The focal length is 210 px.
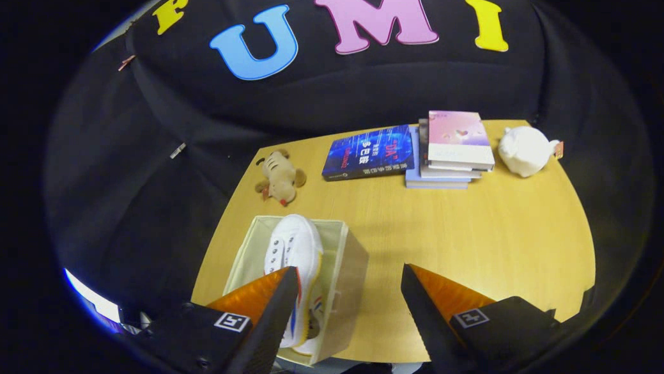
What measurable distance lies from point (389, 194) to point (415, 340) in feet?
1.34

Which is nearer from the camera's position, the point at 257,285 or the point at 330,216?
the point at 257,285

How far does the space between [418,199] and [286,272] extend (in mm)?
437

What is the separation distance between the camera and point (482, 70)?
1.649ft

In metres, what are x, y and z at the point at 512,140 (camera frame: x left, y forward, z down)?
(-0.458, 0.376, -0.142)

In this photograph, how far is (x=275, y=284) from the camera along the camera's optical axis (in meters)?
0.12

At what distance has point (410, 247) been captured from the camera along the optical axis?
415 millimetres

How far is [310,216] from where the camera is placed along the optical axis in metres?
0.58

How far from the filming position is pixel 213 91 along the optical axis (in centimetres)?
74.2

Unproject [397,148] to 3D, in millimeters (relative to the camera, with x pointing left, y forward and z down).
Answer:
(-177, 547, -121)

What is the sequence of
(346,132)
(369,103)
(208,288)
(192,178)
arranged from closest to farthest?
(208,288), (369,103), (346,132), (192,178)

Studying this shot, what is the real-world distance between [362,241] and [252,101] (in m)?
0.77

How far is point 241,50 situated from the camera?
580 mm

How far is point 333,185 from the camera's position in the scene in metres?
0.64

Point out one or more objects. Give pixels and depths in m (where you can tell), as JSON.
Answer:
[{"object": "open storage box", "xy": [355, 263], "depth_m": 0.340}, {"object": "white teapot", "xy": [523, 151], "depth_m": 0.346}, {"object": "plush toy", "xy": [282, 178], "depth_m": 0.652}, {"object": "white canvas shoe", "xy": [294, 247]}]

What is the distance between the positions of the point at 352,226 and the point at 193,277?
99.4cm

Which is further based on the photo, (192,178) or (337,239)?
(192,178)

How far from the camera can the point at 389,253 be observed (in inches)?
16.67
